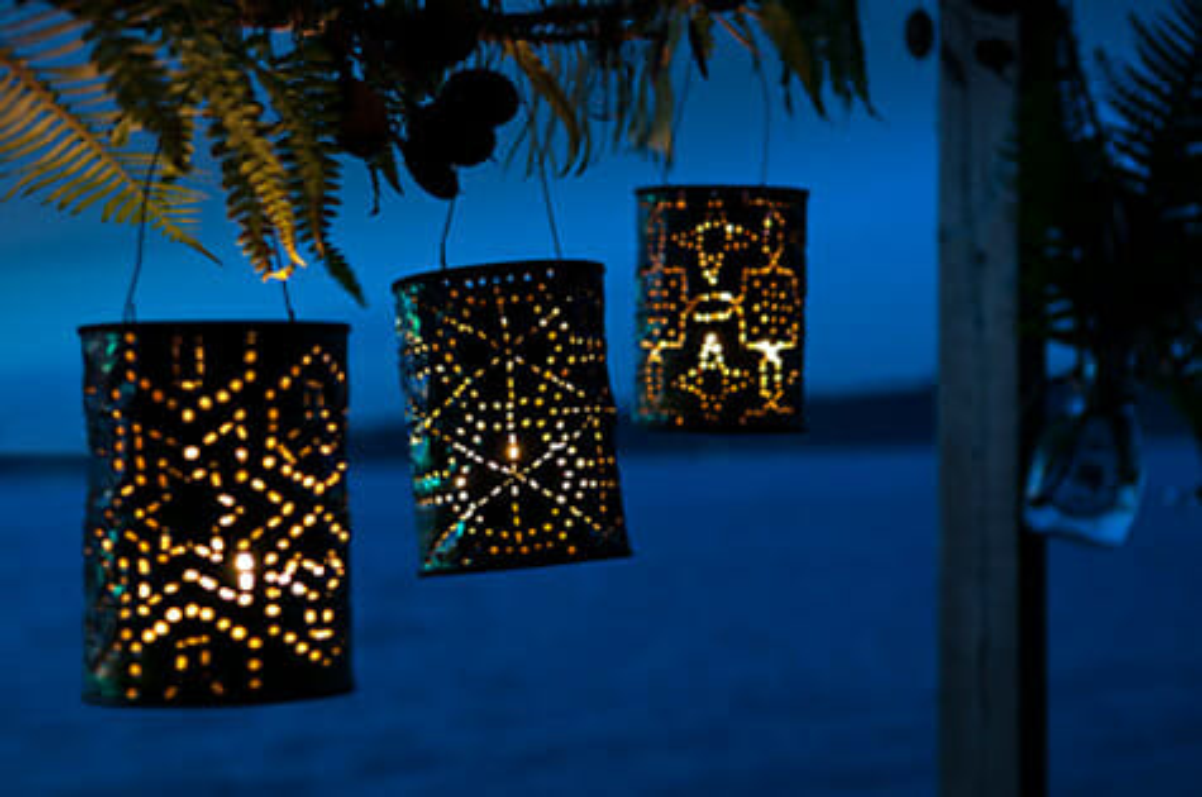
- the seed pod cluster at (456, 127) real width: 2.8 cm.
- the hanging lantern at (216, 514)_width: 7.8 cm.
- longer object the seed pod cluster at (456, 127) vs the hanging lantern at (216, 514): The hanging lantern.
